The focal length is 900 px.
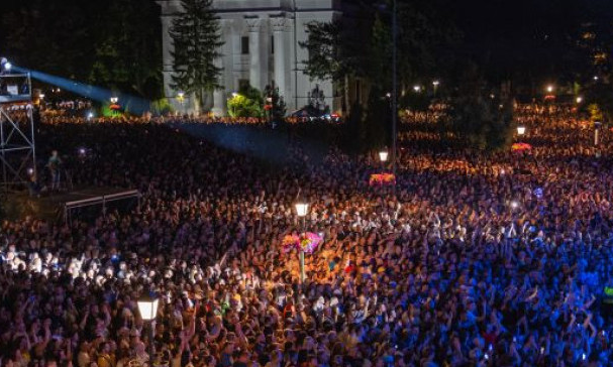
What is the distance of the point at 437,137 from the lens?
45.4 meters

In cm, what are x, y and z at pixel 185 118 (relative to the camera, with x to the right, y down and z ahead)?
(-777, -417, 5778)

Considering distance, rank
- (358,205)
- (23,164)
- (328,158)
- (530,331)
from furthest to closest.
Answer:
1. (328,158)
2. (23,164)
3. (358,205)
4. (530,331)

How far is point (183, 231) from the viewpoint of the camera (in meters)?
19.4

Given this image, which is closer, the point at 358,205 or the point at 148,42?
the point at 358,205

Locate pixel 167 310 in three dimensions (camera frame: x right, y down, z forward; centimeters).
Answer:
(-218, 198, 1402)

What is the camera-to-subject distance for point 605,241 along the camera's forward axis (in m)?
18.5

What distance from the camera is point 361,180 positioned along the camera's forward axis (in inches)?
1119

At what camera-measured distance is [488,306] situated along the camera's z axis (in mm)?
13699

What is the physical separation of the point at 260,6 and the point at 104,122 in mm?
22495

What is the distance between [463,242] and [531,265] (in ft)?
6.55

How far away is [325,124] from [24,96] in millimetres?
22424

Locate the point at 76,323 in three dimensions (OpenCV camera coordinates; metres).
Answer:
(-3.51, 2.13, 13.62)

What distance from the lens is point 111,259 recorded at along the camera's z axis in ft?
57.9

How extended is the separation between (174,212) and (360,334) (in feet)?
34.3

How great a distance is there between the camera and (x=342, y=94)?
212 ft

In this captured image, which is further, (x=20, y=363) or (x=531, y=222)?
(x=531, y=222)

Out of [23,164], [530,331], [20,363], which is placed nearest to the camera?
[20,363]

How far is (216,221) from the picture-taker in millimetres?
20804

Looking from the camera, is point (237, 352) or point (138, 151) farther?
point (138, 151)

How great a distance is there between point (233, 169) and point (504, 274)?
13.2 meters

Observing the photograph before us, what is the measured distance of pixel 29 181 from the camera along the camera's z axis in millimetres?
25499

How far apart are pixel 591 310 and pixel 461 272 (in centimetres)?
223
